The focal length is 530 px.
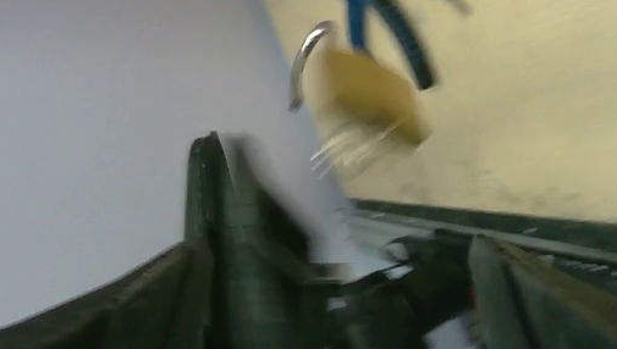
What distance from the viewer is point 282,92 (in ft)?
2.529

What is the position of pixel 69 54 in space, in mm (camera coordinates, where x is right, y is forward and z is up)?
(-300, 684, 152)

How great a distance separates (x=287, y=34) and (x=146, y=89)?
0.657 feet

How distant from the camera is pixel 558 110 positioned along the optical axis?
333mm

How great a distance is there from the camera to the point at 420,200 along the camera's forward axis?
0.564m

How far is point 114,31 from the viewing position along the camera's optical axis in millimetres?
699

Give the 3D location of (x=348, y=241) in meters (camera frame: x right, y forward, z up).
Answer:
(0.064, 0.822, -0.102)

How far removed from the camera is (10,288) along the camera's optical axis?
2.204 feet

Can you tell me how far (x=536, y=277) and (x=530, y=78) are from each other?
0.270 meters

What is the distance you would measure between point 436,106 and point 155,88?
0.409 m

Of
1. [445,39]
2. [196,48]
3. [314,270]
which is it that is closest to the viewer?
[314,270]

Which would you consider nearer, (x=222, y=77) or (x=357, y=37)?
(x=357, y=37)

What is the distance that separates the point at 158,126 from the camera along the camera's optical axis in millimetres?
719

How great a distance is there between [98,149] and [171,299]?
620 mm

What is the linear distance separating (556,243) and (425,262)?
0.575 feet

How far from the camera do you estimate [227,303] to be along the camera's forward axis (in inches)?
7.34

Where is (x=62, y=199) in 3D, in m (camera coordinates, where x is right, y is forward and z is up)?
(-0.305, 0.687, -0.031)

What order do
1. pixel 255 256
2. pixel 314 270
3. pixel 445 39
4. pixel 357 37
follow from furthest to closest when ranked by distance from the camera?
pixel 357 37
pixel 445 39
pixel 314 270
pixel 255 256

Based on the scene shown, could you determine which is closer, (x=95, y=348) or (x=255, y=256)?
(x=95, y=348)

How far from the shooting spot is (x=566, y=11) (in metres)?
0.294

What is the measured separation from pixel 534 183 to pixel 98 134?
539 mm

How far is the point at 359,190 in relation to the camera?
712mm

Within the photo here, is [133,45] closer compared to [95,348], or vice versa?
[95,348]
